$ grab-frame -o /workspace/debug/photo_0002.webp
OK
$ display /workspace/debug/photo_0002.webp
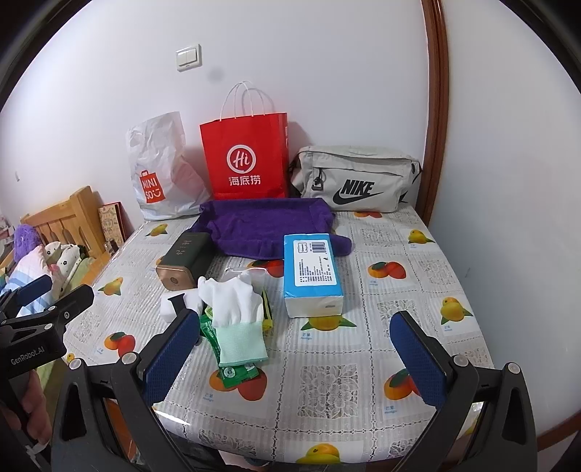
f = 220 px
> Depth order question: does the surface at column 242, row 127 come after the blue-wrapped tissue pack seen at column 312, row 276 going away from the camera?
yes
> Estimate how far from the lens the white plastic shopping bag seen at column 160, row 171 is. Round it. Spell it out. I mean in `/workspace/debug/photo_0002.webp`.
fifty-one centimetres
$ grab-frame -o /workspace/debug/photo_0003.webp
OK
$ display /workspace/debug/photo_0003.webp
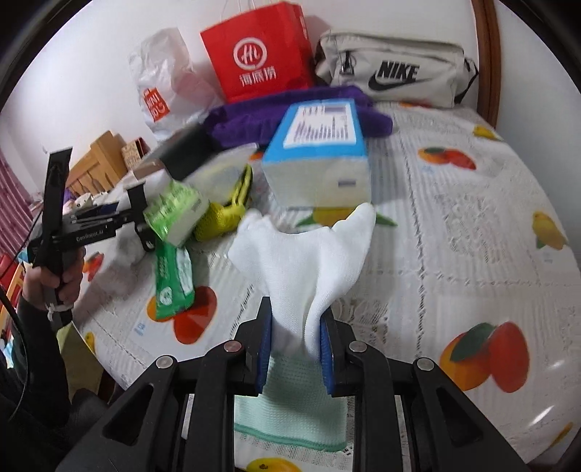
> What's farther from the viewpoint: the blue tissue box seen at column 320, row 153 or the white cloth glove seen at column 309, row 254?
the blue tissue box
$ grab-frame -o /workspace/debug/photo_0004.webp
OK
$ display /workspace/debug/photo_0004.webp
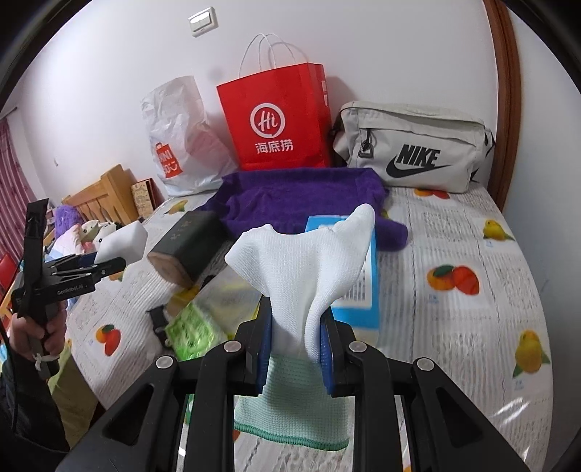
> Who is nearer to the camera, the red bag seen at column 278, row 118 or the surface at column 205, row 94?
the red bag seen at column 278, row 118
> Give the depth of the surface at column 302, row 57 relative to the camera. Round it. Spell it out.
forty-one centimetres
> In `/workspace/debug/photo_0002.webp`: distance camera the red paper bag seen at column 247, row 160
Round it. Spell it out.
fifty-eight centimetres
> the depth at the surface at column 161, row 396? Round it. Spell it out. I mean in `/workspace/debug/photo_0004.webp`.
five centimetres
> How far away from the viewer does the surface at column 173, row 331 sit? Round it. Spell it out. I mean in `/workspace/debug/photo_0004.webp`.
twenty-two centimetres
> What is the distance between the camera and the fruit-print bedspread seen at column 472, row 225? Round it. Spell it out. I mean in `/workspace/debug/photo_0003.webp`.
fifteen centimetres
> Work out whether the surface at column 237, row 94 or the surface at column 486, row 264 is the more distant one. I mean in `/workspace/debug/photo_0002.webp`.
the surface at column 237, row 94
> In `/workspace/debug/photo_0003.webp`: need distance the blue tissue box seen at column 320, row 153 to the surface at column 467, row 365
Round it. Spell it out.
nineteen centimetres
